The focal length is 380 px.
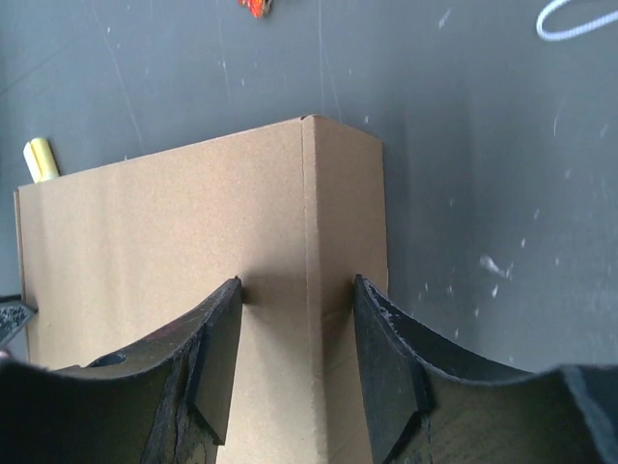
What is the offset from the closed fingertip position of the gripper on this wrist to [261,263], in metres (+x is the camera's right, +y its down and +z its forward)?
(-0.014, -0.010, -0.005)

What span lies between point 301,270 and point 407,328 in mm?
48

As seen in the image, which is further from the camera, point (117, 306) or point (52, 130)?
point (52, 130)

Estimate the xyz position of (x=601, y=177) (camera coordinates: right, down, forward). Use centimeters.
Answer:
(10.4, -2.1, 13.3)

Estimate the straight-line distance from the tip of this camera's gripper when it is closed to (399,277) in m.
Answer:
0.054

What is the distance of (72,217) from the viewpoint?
224 millimetres

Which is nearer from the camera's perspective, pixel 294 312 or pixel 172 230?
pixel 294 312

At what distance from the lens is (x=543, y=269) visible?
144mm

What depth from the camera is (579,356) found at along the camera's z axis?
139 mm

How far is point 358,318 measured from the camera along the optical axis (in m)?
0.133

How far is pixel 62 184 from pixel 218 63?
0.122 meters

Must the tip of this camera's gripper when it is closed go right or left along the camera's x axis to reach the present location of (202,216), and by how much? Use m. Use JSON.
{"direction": "left", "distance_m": 0.042}

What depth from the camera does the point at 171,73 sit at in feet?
0.859

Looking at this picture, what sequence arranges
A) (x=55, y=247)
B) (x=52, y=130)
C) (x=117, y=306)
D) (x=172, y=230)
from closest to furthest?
(x=172, y=230)
(x=117, y=306)
(x=55, y=247)
(x=52, y=130)

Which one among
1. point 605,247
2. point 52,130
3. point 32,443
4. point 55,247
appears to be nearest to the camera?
point 32,443

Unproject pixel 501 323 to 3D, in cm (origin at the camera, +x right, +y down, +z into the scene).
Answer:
(7.9, 3.6, 15.4)

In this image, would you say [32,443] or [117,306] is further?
[117,306]

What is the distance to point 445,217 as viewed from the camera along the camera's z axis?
0.537ft

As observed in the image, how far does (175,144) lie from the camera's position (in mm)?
263

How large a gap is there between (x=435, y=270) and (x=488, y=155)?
0.053 metres

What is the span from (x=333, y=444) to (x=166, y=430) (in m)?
0.088

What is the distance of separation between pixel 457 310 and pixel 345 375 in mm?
59

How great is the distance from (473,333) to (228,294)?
105 mm

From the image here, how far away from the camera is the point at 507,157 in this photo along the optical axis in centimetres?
14.9

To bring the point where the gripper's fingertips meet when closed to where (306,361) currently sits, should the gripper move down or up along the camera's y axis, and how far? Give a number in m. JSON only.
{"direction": "down", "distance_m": 0.024}

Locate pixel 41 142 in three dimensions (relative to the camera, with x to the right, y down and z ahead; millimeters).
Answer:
(-260, -90, 363)

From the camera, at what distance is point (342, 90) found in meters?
0.188
